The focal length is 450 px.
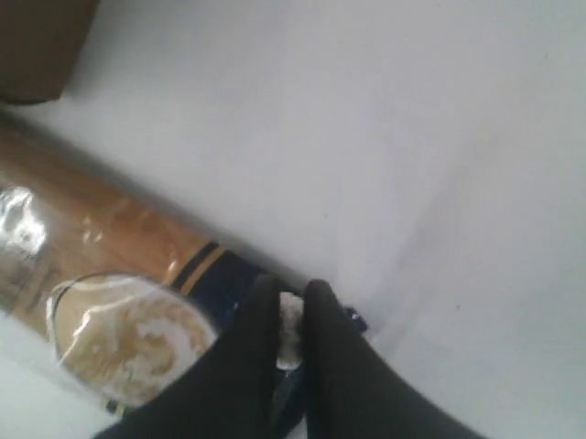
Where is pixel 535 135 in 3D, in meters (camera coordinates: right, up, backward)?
(0.082, 0.022, -0.154)

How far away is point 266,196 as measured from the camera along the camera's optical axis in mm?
181

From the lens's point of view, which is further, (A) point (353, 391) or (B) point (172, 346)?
(B) point (172, 346)

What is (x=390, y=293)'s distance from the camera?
0.584ft

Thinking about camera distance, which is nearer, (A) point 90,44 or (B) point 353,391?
(B) point 353,391

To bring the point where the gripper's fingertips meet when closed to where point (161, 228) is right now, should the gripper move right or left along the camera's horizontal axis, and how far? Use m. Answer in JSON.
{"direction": "left", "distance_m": 0.053}

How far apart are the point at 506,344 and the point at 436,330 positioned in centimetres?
2.6

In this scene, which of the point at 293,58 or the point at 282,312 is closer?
the point at 282,312

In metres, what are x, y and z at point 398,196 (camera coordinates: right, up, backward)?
(0.040, 0.001, -0.169)

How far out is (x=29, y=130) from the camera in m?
0.20

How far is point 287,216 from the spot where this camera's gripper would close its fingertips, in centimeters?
6.6

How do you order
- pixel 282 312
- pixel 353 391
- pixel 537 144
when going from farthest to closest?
pixel 537 144, pixel 282 312, pixel 353 391

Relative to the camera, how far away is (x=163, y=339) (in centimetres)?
17.6

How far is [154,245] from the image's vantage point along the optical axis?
18.1 centimetres

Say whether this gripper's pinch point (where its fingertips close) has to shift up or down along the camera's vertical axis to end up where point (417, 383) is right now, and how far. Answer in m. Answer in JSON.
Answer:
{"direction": "down", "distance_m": 0.042}

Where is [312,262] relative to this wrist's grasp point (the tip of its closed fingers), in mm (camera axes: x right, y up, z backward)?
(9, 7, -63)

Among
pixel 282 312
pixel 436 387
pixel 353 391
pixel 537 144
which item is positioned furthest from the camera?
pixel 436 387

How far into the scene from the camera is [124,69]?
0.18 meters

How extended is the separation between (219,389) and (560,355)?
5.96 inches

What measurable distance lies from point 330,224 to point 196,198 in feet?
0.19

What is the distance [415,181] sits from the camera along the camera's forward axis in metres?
0.17

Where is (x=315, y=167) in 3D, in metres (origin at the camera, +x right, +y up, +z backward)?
(0.009, 0.012, -0.174)

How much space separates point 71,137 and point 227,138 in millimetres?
72

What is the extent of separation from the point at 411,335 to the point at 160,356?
0.10 m

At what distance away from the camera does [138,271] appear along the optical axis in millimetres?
177

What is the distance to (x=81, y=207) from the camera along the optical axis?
0.18m

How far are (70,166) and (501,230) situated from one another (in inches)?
6.86
